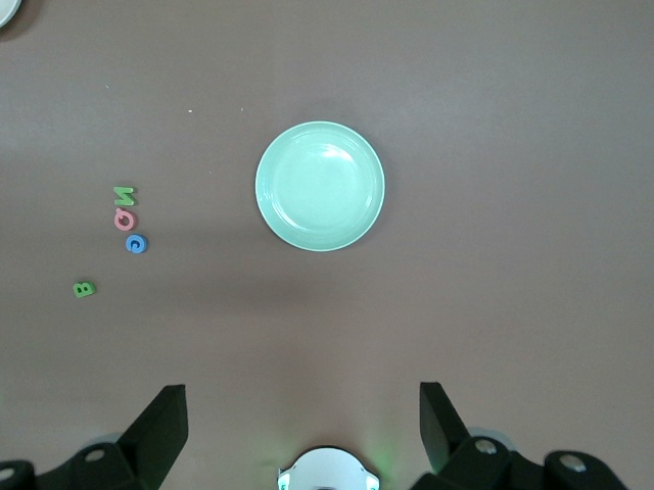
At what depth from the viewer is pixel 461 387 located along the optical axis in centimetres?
69.0

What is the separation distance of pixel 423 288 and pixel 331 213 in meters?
0.196

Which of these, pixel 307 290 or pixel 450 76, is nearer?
pixel 450 76

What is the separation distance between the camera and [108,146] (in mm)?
629

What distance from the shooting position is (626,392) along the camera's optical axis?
680 mm

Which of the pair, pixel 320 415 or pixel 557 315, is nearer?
pixel 557 315

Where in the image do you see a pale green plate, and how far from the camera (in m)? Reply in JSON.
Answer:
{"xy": [319, 187], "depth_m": 0.625}

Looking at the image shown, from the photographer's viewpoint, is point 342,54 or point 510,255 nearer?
point 342,54

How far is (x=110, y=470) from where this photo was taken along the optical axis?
97 millimetres

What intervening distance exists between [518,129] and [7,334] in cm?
93.7

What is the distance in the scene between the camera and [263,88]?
60.2cm

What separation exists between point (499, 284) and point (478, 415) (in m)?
0.246

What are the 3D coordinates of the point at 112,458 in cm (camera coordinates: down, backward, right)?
(5.5, -10.2, -5.6)

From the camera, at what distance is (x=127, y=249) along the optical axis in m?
0.663

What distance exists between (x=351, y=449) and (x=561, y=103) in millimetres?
679

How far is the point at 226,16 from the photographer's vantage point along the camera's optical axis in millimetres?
583

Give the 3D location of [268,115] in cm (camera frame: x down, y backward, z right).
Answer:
(-20.2, -61.0, -9.4)

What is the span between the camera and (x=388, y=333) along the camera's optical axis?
2.212 ft
